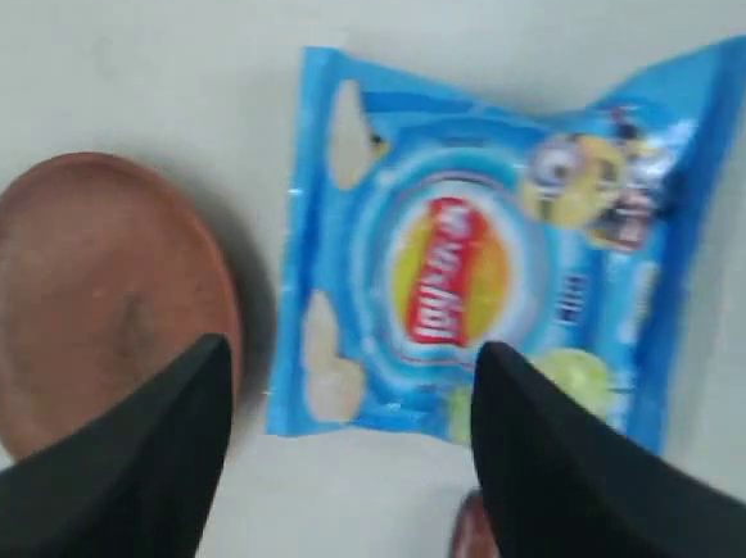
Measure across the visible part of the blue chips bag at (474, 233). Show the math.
Real span ≈ 11.3 cm
Edges: (290, 226), (695, 243)
Span in the image = √((695 − 290)² + (243 − 226)²) = 405 px
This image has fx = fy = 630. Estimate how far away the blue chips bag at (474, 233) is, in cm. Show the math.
Depth = focal length × real span / span in the image = 630 × 11.3 / 405 = 17.6 cm
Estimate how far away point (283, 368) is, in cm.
20.5
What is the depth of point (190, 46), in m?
0.250
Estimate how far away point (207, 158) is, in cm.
25.1
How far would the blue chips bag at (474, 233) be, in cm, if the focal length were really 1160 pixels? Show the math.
Depth = focal length × real span / span in the image = 1160 × 11.3 / 405 = 32.4 cm
